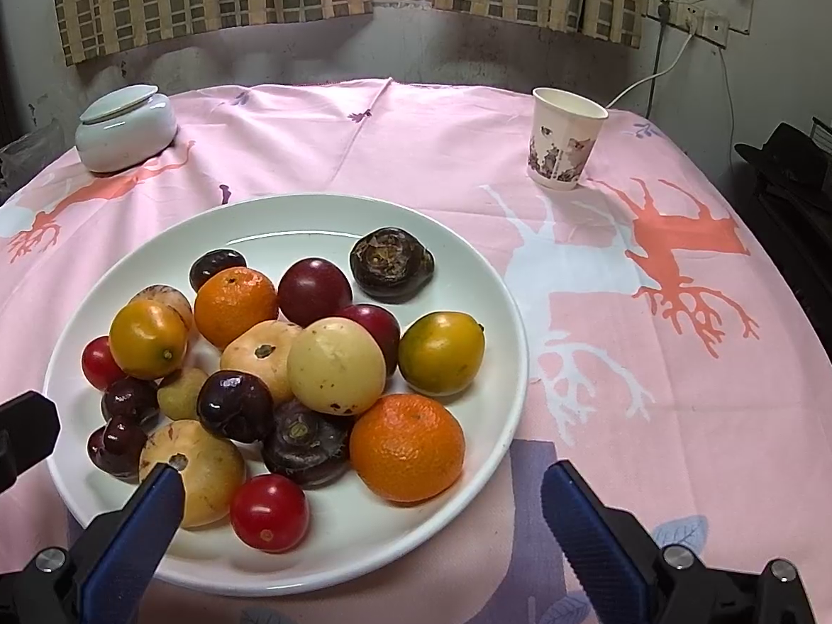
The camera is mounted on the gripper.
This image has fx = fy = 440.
> Which edge should a side-to-side scan start from, left or right, if the small fruit at [408, 444] is meant to come after the pale fruit at [211, 467]?
(A) left (B) right
A
> If the small fruit at [408, 444] should be pushed away from the pale fruit at [211, 467], do the fingers go on its left or right side in the camera image?
(A) right (B) left
B
